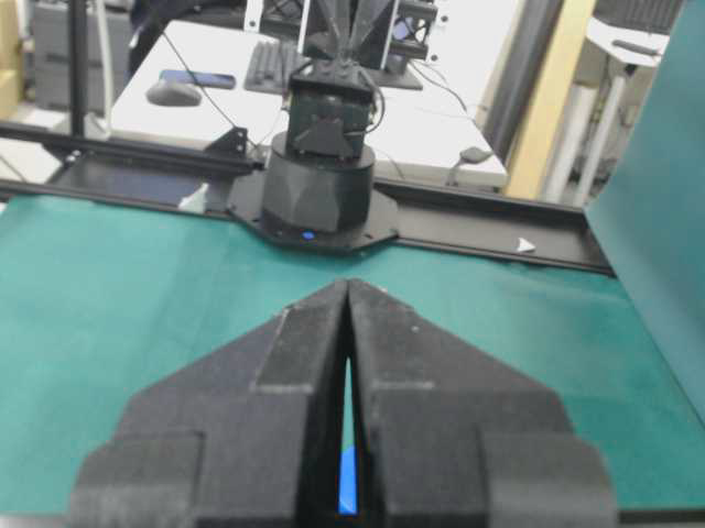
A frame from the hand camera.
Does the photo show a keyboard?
yes
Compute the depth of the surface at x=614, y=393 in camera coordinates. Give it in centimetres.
58.8 centimetres
